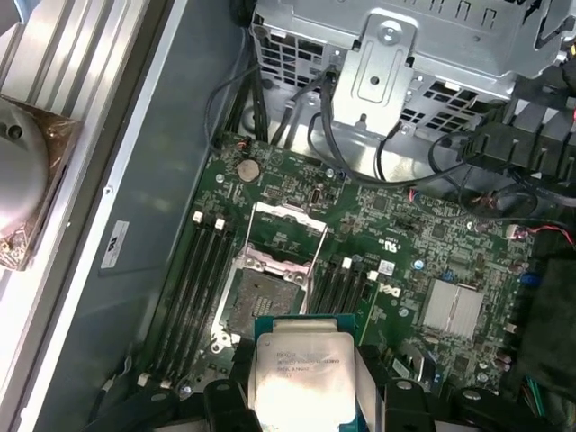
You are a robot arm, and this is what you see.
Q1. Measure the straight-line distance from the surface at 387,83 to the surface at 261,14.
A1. 10 centimeters

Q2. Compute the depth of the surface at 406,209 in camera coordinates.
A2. 32 centimeters

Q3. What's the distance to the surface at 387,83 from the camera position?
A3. 25 centimeters

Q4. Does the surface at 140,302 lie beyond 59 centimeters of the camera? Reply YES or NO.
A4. NO

